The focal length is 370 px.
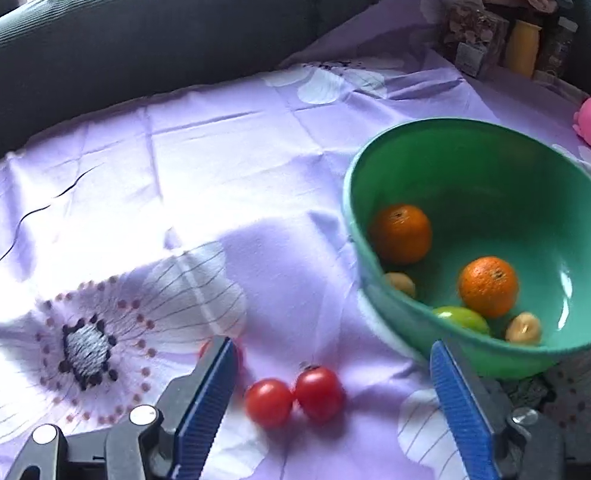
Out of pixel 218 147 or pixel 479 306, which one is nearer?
pixel 479 306

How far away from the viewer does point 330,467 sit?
16.8 cm

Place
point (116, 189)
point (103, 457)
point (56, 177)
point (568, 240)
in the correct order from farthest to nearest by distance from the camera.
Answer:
point (56, 177) → point (116, 189) → point (568, 240) → point (103, 457)

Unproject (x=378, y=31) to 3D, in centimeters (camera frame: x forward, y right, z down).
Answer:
(51.2, 12.4, -33.9)

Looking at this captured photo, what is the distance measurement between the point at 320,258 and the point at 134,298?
5.09 inches

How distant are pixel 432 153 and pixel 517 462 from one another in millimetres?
259

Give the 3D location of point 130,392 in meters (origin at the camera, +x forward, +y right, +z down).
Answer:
(0.202, -0.108, 0.095)

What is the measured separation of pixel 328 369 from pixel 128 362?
130mm

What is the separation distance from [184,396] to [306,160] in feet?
0.924

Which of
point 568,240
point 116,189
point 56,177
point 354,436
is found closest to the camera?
point 354,436

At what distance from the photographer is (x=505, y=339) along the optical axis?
0.699ft

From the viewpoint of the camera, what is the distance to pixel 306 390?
0.187 meters

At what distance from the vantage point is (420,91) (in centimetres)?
43.1

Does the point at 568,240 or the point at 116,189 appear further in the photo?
the point at 116,189

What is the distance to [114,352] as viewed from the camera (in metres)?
0.213

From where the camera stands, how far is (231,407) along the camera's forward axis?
20.1 cm

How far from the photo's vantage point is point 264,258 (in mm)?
244

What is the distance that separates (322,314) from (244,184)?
0.162 meters

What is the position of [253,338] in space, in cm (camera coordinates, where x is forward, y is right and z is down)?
(22.6, -2.7, 6.2)

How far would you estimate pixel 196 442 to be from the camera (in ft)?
0.250

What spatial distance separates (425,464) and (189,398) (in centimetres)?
13.7

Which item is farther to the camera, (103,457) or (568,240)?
(568,240)

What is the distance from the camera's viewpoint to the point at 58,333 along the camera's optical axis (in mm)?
210
